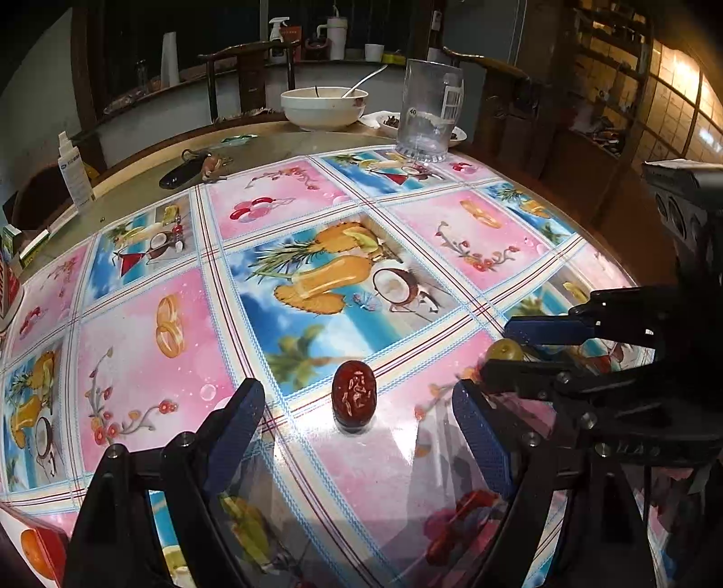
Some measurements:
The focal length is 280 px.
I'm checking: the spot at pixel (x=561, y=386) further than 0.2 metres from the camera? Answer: no
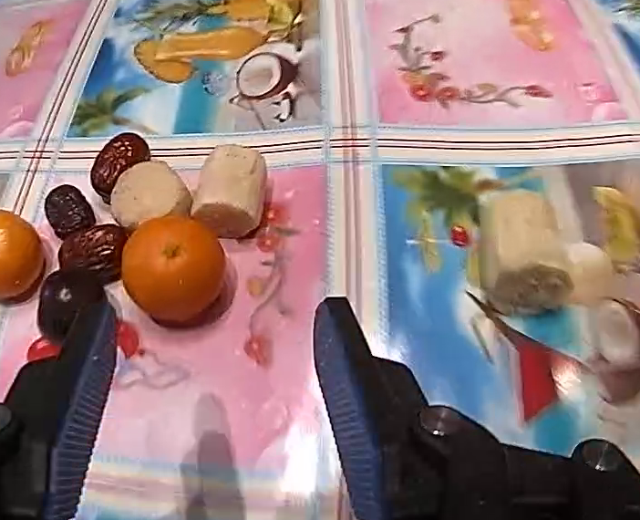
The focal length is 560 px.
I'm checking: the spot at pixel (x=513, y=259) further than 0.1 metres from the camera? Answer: yes
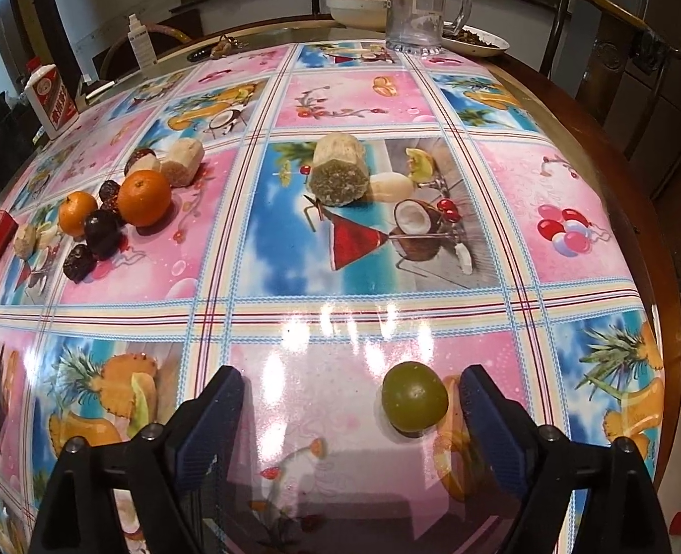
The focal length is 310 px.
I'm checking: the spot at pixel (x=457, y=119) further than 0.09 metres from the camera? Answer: yes
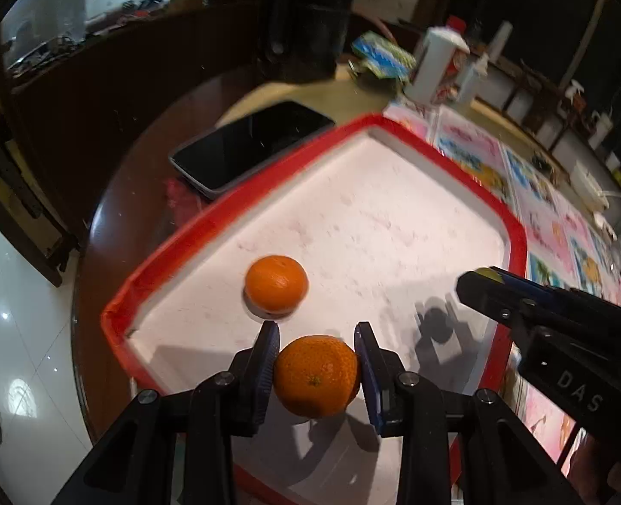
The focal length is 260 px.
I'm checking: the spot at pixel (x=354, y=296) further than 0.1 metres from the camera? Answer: yes
